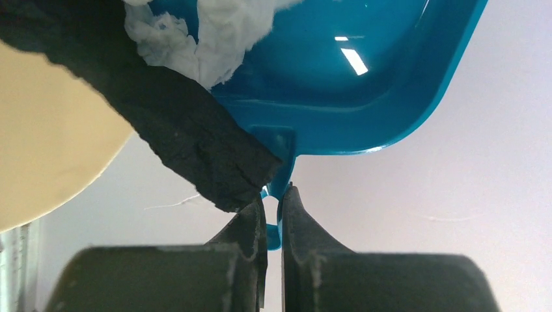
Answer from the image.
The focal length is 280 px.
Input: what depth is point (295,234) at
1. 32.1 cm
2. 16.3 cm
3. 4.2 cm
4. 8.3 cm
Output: 4
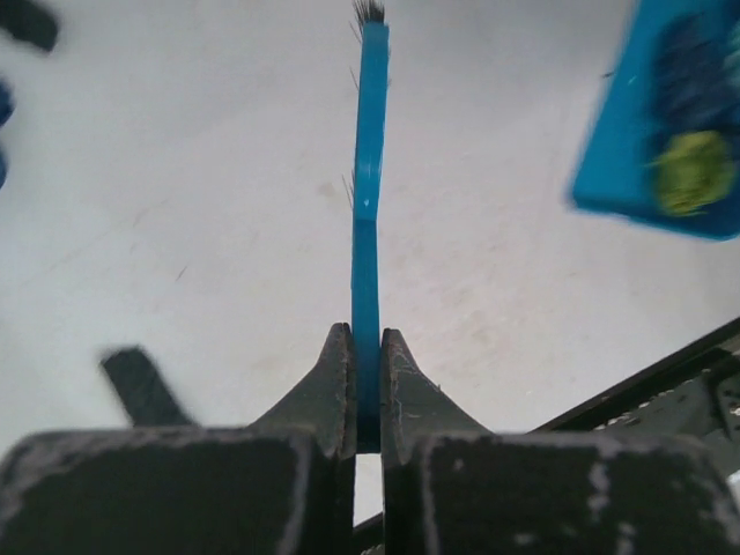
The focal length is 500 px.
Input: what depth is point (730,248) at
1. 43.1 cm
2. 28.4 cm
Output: 1
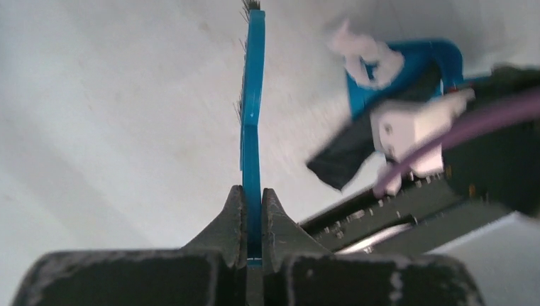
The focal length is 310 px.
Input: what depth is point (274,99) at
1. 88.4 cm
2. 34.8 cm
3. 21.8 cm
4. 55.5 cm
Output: 2
